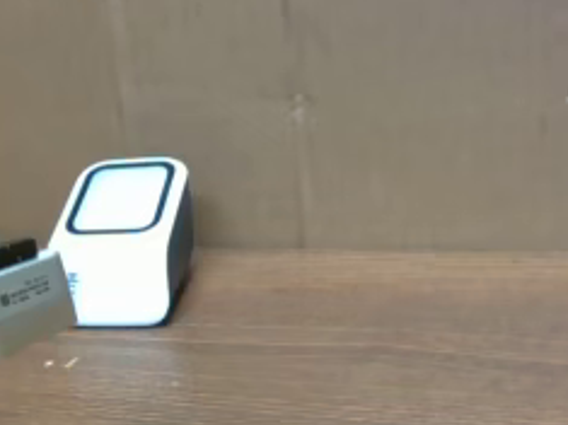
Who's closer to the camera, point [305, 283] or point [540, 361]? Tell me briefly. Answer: Point [540, 361], it seems.
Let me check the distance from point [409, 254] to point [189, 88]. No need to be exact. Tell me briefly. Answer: Roughly 22 cm.
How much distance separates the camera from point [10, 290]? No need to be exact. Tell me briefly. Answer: 21 cm or so.
